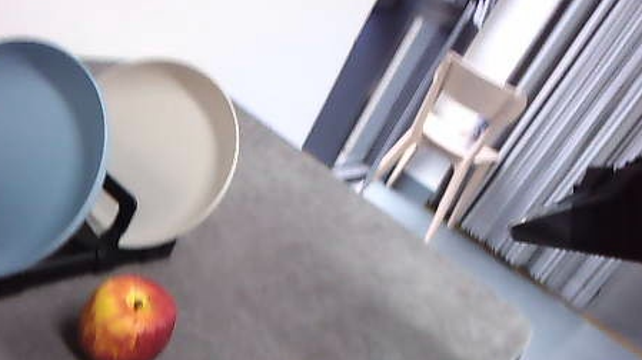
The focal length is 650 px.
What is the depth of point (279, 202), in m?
0.929
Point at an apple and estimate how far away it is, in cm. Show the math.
Pixel: (127, 322)
Edge pixels: (86, 303), (166, 342)
Apparent size = √((166 - 86)² + (342 - 303)²) = 89 px
True size ≈ 6.7 cm
Depth = focal length · true size / apparent size = 650 · 6.7 / 89 = 48.9 cm
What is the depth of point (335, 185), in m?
1.084
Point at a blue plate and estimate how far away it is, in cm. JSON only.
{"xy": [32, 105], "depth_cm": 53.8}
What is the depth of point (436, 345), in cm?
79.6
